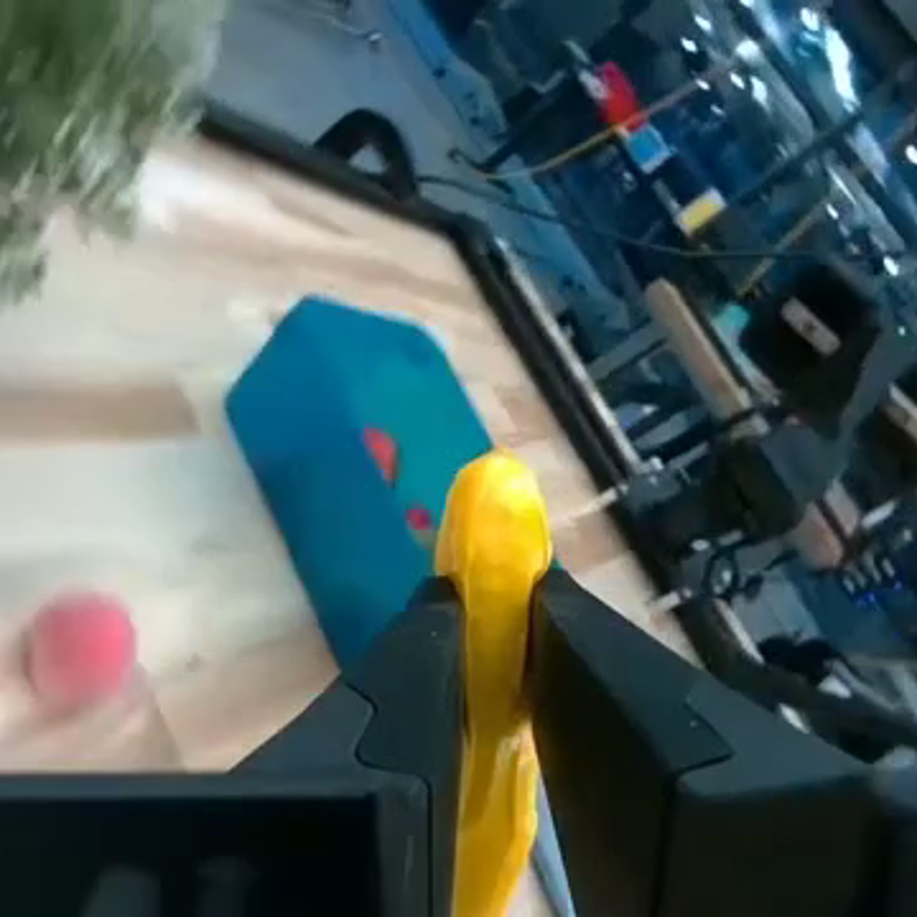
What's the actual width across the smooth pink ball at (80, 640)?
roughly 3.1 cm

